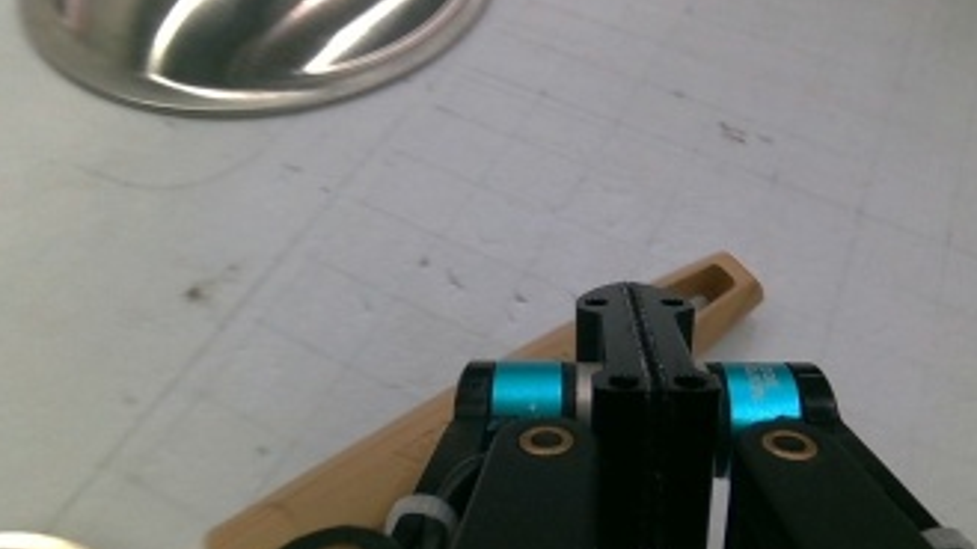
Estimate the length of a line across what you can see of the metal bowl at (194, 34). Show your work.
Real size: about 12.4 cm
Opposite edges: (31, 34), (461, 34)
Size in pixels = 461 - 31 = 430 px
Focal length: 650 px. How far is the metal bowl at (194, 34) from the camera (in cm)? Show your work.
Depth = focal length * real size / size in pixels = 650 * 12.4 / 430 = 18.7 cm
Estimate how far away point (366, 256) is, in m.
0.154
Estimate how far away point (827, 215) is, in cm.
17.0
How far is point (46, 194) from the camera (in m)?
0.158
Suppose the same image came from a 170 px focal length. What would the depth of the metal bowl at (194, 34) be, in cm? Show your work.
Depth = focal length * real size / size in pixels = 170 * 12.4 / 430 = 4.9 cm
